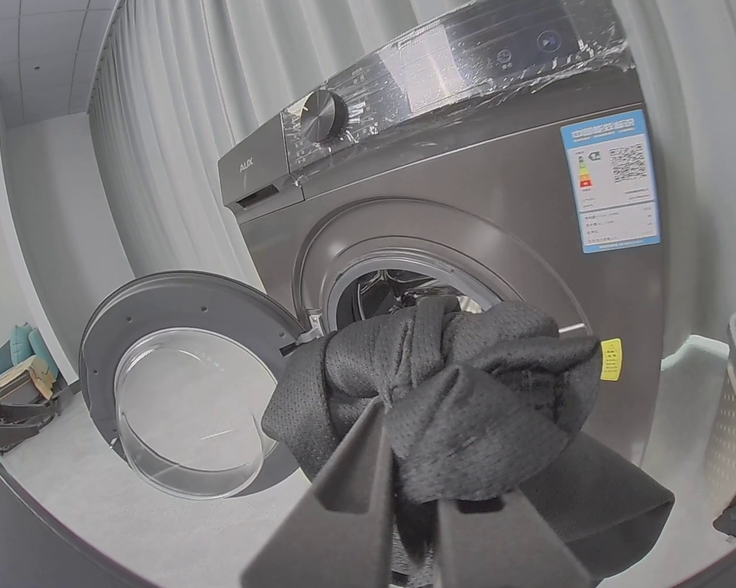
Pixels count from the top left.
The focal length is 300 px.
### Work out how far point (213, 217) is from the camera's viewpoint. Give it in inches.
It's about 59.9 inches away.

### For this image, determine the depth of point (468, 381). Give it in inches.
2.6 inches or so.

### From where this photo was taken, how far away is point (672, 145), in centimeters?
The camera is 40.9 centimeters from point (672, 145).

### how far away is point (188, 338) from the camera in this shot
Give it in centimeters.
The camera is 45.5 centimeters from point (188, 338).

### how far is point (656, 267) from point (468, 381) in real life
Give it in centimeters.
I'd say 25.0 centimeters.

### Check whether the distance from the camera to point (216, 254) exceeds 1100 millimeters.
Yes.

